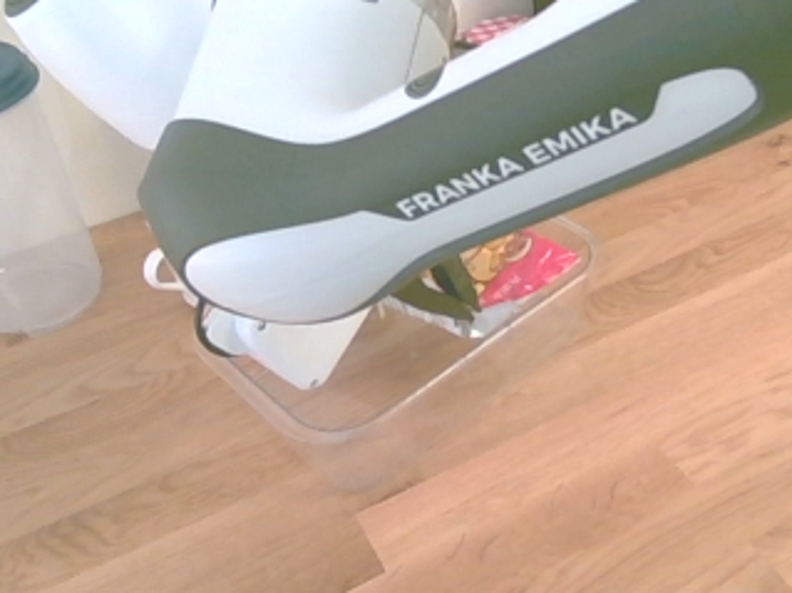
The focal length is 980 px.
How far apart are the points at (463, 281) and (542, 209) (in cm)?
32.4
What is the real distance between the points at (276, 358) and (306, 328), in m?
0.022
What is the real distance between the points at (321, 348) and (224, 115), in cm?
23.5
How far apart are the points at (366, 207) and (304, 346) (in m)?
0.243
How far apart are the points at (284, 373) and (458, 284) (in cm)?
14.0
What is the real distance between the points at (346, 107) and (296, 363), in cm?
23.5
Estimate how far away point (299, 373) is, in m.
0.531
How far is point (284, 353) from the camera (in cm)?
51.9
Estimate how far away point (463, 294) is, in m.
0.630
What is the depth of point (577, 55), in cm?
26.0
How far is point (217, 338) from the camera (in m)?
0.501
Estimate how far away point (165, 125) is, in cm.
41.4
